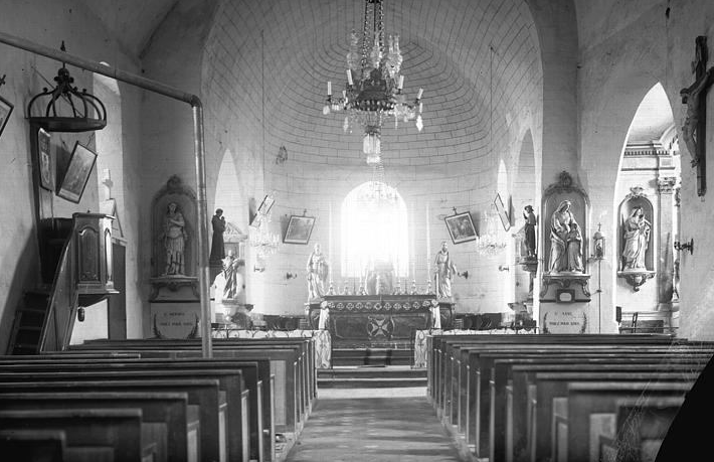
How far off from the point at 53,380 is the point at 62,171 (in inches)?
210

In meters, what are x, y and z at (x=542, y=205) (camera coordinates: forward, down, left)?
(12.85, -0.41, -2.99)

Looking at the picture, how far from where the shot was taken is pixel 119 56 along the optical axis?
11.7m

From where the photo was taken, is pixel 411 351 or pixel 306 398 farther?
pixel 411 351

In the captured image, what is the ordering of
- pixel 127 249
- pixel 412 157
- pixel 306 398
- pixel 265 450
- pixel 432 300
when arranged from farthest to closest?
pixel 412 157, pixel 432 300, pixel 127 249, pixel 306 398, pixel 265 450

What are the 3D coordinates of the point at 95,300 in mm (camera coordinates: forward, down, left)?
(8297, 717, 2706)

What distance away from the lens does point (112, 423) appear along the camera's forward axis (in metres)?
2.93

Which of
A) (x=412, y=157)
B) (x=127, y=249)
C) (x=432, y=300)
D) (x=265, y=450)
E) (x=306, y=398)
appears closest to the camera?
(x=265, y=450)

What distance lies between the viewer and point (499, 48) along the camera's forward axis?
15.1m

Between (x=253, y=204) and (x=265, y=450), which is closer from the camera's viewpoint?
(x=265, y=450)

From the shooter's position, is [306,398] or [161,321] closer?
[306,398]

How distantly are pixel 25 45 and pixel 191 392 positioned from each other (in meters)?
2.28

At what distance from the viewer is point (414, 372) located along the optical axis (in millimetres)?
10523

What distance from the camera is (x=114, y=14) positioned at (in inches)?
439

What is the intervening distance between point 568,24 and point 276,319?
337 inches

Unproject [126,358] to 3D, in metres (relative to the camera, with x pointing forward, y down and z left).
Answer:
(5.63, 0.90, 1.62)

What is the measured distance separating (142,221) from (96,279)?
4506mm

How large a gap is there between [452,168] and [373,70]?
8.36 meters

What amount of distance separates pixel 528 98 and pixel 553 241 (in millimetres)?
3010

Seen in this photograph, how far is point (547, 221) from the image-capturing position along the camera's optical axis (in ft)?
41.8

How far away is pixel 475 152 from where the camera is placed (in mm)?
19071

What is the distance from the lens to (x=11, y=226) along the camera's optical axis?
7561 millimetres

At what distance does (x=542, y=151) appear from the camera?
13013mm
